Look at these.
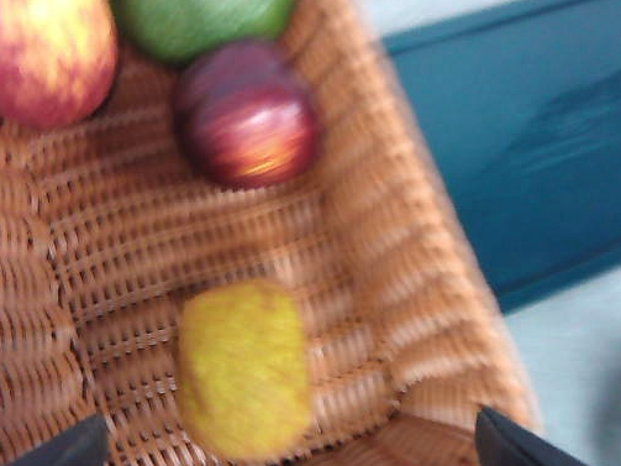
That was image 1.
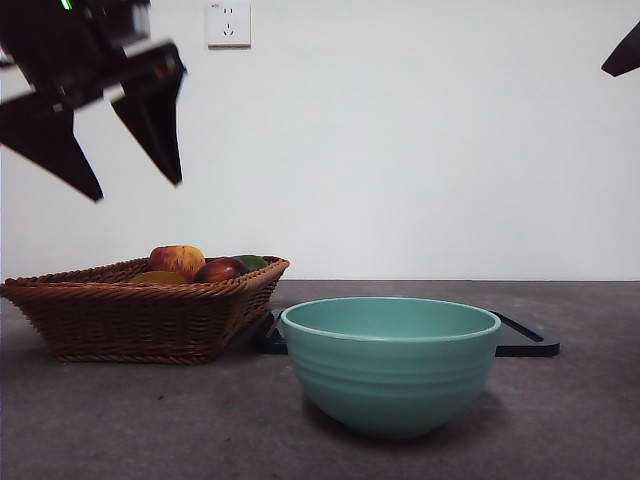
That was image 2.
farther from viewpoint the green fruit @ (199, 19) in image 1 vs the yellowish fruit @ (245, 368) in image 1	green fruit
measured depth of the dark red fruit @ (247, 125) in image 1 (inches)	8.9
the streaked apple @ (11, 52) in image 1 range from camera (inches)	8.3
